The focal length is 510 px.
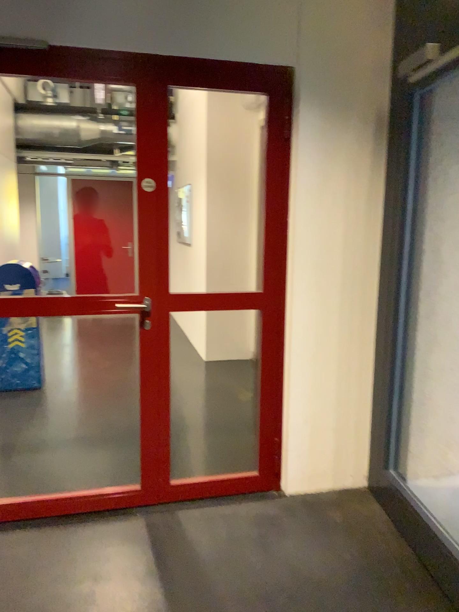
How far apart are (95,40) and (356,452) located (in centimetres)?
242

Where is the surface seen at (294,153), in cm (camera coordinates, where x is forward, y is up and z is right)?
(250, 74, 31)

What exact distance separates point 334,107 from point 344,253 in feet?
2.34

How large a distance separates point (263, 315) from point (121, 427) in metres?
1.52

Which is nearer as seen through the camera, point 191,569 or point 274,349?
point 191,569

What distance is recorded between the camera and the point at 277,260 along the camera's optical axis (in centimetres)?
260

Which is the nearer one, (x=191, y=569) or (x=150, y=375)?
(x=191, y=569)

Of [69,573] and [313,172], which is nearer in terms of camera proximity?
[69,573]

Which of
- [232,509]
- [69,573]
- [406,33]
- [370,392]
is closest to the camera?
[69,573]

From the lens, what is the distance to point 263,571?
212cm

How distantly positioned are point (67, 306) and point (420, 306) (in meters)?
1.80

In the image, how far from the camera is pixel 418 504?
2.27m

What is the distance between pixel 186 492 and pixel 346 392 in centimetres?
100

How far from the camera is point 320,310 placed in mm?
2631

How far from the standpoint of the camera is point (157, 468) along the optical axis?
8.51 feet

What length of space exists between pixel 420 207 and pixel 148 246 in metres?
1.40

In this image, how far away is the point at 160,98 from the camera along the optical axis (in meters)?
2.33

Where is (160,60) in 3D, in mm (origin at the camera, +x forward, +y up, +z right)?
(2285, 1097, -315)

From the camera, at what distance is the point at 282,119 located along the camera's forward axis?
2490mm

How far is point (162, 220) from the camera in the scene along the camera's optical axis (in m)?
2.40

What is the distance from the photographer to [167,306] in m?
2.49

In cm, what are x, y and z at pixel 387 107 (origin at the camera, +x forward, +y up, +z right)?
(247, 96, 76)

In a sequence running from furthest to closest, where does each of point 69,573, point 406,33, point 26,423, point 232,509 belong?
1. point 26,423
2. point 232,509
3. point 406,33
4. point 69,573
